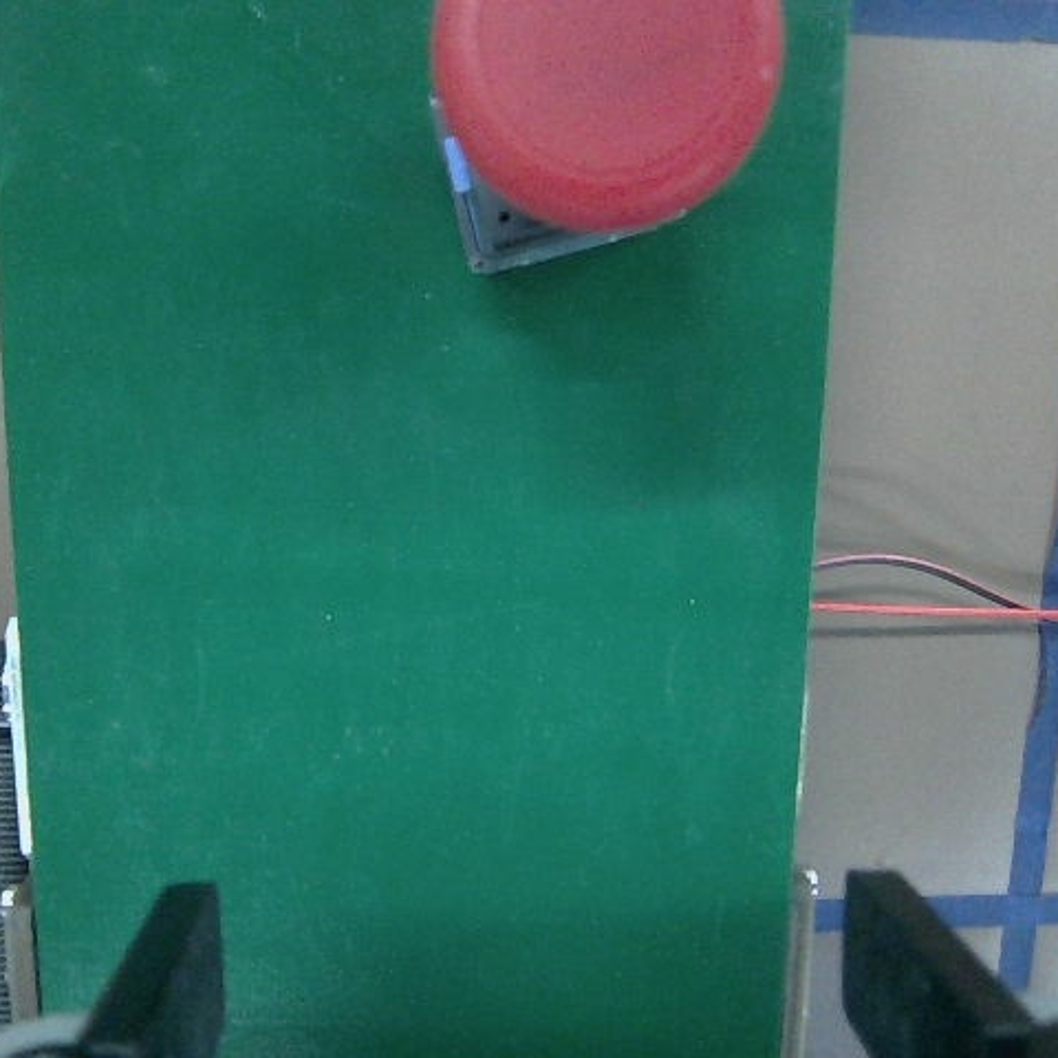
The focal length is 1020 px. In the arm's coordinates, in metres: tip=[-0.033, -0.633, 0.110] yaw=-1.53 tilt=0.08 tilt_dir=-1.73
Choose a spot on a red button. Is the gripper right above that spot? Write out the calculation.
Red button: at (605, 98)
Where the gripper would land: (495, 799)
Gap right in the image ≈ 0.009 m
Gap up in the image ≈ 0.114 m
Image right, in the arm's axes = (cos(yaw), sin(yaw)) = (cos(-1.53), sin(-1.53)) = (0.041, -0.999)
Image up, in the arm's axes = (-sin(yaw), cos(yaw)) = (0.999, 0.041)
Move = gap right × image right + gap up × image up = 0.009 × (0.041, -0.999) + 0.114 × (0.999, 0.041) = (0.114, -0.004) m
Goal = tip + move = (-0.033, -0.633) + (0.114, -0.004) = (0.081, -0.637) m
Length of the move = √(0.114² + (-0.004)²) = 0.114 m
Lined up (within 0.02 m)? 0.114 ≥ 0.02, so no
